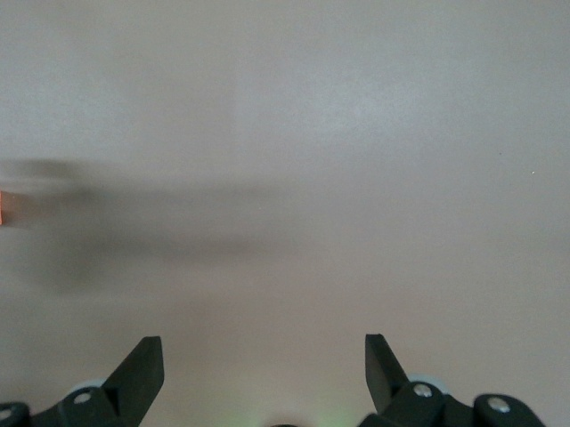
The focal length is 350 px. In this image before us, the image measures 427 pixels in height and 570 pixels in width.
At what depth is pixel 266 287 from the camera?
0.625 metres

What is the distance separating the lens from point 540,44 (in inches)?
20.93

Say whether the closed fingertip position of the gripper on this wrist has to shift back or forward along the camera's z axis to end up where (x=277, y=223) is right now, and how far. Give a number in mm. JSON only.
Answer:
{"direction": "forward", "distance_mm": 437}

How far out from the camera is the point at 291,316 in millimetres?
635

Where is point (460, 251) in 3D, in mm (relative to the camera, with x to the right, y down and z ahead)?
(305, 64, 602)

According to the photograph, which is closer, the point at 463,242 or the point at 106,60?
the point at 106,60

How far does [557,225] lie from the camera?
1.930ft

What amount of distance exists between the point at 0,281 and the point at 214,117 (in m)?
0.504

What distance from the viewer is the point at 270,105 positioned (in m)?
0.561

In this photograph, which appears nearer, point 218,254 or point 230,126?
point 230,126

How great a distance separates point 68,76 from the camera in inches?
21.98

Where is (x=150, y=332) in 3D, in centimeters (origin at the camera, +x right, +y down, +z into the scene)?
(-25.9, 22.2, 64.7)

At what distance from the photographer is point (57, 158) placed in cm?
58.6

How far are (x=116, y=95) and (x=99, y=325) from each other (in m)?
0.421

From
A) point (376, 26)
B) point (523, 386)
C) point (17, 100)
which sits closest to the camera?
point (376, 26)

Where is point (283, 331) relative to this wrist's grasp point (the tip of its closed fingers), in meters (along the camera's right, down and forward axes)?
(0.004, 0.157, 0.477)

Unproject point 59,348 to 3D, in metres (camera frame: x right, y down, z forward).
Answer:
(-0.440, 0.258, 0.659)

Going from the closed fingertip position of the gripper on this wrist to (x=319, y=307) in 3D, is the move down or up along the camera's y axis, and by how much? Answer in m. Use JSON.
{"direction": "down", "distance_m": 0.109}

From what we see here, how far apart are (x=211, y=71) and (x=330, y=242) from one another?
0.346 m

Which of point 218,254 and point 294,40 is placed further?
point 218,254

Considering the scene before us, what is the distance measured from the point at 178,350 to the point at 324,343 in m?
0.278

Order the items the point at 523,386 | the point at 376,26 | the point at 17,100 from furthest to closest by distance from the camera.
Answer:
1. the point at 523,386
2. the point at 17,100
3. the point at 376,26

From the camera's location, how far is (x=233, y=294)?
24.76 inches

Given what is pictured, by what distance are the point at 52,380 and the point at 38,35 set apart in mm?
632

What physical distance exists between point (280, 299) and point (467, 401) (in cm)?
41.8

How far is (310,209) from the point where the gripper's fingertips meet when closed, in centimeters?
43.9

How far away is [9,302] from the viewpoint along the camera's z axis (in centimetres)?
64.1
